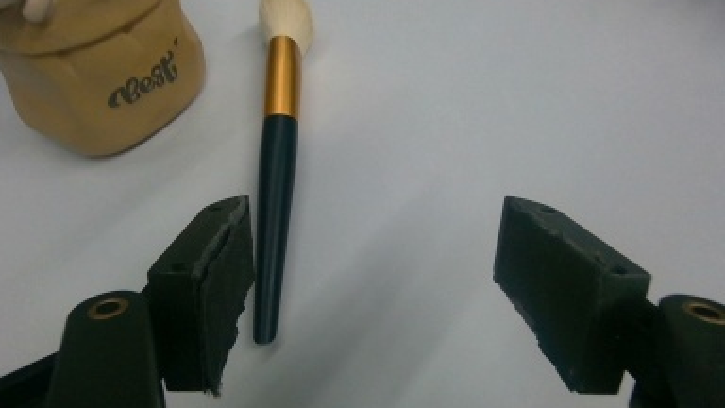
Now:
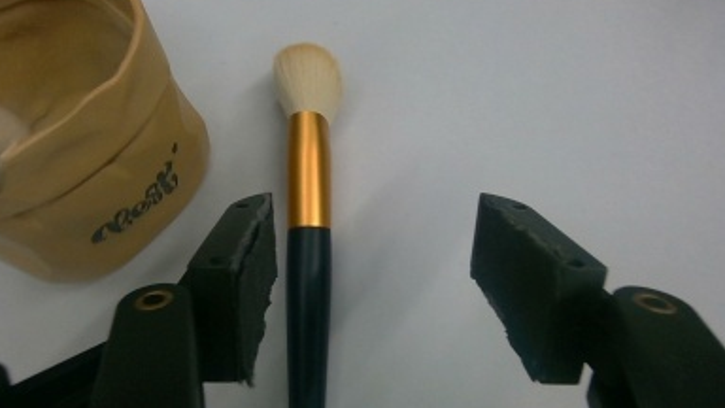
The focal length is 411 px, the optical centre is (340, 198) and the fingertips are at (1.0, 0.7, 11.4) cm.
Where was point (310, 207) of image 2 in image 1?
[284, 102]
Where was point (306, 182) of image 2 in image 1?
[281, 84]
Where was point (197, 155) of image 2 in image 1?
[194, 63]
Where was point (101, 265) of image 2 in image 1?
[113, 138]
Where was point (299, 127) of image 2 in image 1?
[276, 47]
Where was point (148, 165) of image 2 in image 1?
[155, 45]
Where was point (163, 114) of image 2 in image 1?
[168, 7]
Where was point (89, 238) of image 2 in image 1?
[106, 100]
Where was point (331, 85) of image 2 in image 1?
[303, 21]
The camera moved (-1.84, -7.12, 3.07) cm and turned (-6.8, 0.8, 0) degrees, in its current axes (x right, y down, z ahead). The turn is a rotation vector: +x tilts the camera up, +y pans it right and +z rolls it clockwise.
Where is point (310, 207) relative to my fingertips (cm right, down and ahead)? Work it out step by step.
Same point in image 1: (284, 102)
Lens distortion: small
With the camera's turn undone = (284, 102) rotated by (6.8, -0.8, 0) degrees = (276, 49)
Shift in y = 49 - 207 = -158 px
Pixels from centre = 49 - 198 = -149 px
Depth = (focal length * move down - pixels from centre * move ahead) / shift = (411 * (-7.12) - (-149) * 3.07) / (-158) = (-2926.32 - (-457.43)) / (-158) = -2468.89 / (-158) = 15.6 cm
Right of the camera = (x - centre x) * depth / focal length = (310 - 340) * 15.6 / 411 = -1.1 cm
Down from the camera = (y - centre y) * depth / focal length = (207 - 198) * 15.6 / 411 = 0.3 cm
Offset = (right, down, depth) - fingertips = (-1.1, 0.3, 15.6) - (1.0, 0.7, 11.4) = (-2.1, -0.4, 4.2) cm
Between the fingers? no
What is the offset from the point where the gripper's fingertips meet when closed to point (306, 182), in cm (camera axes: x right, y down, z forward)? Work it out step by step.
Same point in image 1: (281, 84)
Lens distortion: small
With the camera's turn undone = (281, 84) rotated by (6.8, -0.8, 0) degrees = (273, 29)
Shift in y = 29 - 182 = -153 px
Pixels from centre = 29 - 198 = -169 px
Depth = (focal length * move down - pixels from centre * move ahead) / shift = (411 * (-7.12) - (-169) * 3.07) / (-153) = (-2926.32 - (-518.83)) / (-153) = -2407.49 / (-153) = 15.7 cm
Right of the camera = (x - centre x) * depth / focal length = (306 - 340) * 15.7 / 411 = -1.3 cm
Down from the camera = (y - centre y) * depth / focal length = (182 - 198) * 15.7 / 411 = -0.6 cm
Offset = (right, down, depth) - fingertips = (-1.3, -0.6, 15.7) - (1.0, 0.7, 11.4) = (-2.3, -1.3, 4.3) cm
Between the fingers? no
